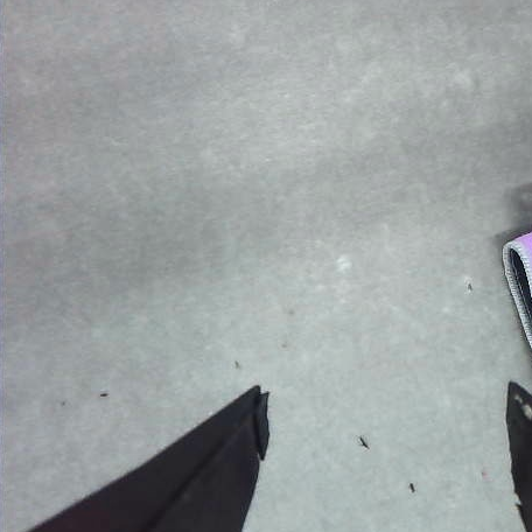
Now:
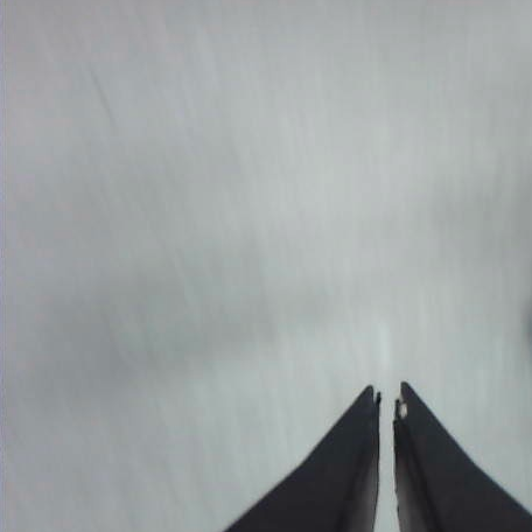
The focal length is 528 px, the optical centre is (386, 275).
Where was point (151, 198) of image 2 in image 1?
[59, 60]
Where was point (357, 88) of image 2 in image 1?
out of view
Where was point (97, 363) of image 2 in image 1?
[6, 256]
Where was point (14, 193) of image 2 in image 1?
out of view
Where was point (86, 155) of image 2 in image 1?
out of view
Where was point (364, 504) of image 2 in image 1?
on the gripper
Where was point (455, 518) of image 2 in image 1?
on the gripper
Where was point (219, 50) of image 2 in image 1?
out of view
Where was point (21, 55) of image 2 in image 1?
out of view
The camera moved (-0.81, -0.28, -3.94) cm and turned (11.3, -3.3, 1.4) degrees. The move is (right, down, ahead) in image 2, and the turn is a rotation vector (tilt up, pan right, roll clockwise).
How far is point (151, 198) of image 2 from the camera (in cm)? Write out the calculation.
Same point in image 1: (59, 60)
Lens distortion: small
With the camera's turn undone = (59, 60) rotated by (-11.3, 3.3, -1.4) degrees = (113, 185)
Shift in x = 113 - 151 = -38 px
Pixels from centre = 113 - 386 = -273 px
Depth = (focal length * move right - pixels from centre * move ahead) / shift = (528 * (-0.81) - (-273) * (-3.94)) / (-38) = (-427.68 - 1075.62) / (-38) = -1503.3 / (-38) = 39.6 cm
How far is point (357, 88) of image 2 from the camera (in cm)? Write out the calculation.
Same point in image 1: out of view, so can't triangulate
Depth ~ 43.4 cm
